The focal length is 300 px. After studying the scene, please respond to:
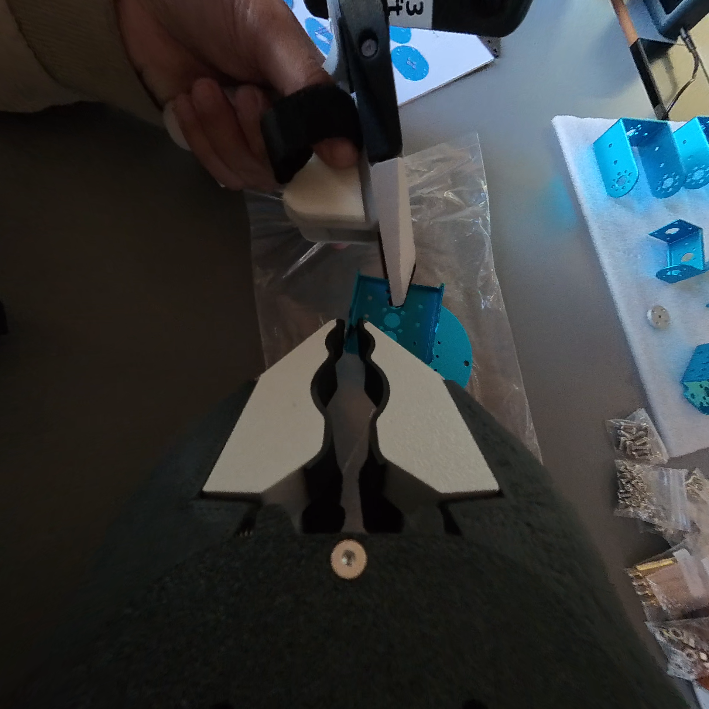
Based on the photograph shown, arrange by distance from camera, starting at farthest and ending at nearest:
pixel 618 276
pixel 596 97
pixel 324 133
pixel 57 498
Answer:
pixel 596 97 → pixel 618 276 → pixel 57 498 → pixel 324 133

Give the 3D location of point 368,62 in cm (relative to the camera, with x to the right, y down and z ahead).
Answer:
(0.5, -11.1, 11.3)

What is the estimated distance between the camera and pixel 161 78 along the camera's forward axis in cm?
14.7

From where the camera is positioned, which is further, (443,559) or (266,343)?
(266,343)

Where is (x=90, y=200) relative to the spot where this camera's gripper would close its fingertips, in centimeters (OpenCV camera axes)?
(-15.9, -7.8, 2.8)

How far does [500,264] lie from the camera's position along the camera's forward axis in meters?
0.236

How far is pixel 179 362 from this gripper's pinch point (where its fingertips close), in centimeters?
10.5

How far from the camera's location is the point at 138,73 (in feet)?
0.492

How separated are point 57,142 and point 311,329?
193 mm

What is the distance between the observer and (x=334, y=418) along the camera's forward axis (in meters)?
0.185

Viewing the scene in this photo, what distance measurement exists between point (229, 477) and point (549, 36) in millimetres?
483

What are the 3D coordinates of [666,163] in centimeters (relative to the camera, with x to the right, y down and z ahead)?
(28.5, -17.5, 27.2)

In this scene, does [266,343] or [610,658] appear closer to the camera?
[610,658]

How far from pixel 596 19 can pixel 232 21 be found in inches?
17.44

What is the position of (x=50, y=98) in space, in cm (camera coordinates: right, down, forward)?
(-17.4, -14.7, 17.0)

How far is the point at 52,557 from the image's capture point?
0.144 metres

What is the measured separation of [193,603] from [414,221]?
0.781 ft

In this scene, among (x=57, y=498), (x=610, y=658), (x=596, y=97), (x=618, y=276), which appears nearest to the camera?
(x=610, y=658)

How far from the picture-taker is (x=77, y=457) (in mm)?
154

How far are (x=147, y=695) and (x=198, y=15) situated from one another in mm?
208

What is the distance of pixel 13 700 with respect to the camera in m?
0.131

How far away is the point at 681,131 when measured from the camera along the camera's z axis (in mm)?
290

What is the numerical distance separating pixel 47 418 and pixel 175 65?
188 millimetres

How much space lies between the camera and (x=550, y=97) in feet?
0.942

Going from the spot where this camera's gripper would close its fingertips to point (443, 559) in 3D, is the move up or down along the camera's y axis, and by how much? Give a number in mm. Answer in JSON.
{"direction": "down", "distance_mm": 49}

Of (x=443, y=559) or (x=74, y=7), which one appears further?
(x=74, y=7)

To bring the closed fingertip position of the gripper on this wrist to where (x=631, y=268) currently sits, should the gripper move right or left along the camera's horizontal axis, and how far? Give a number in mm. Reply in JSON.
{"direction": "right", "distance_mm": 242}
